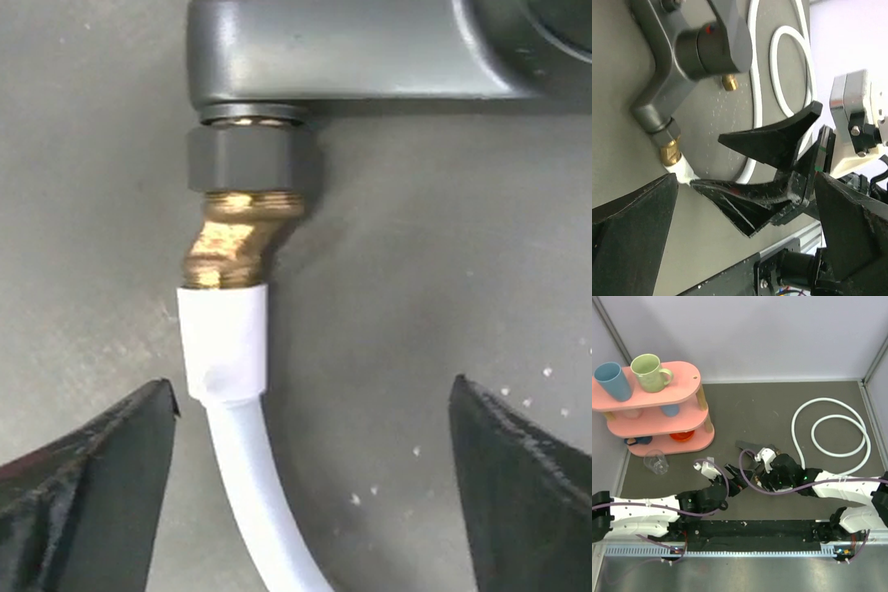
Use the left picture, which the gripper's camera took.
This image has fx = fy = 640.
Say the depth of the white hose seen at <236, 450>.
around 6.6 inches

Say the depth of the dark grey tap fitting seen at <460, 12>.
around 5.2 inches

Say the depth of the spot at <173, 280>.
around 7.0 inches

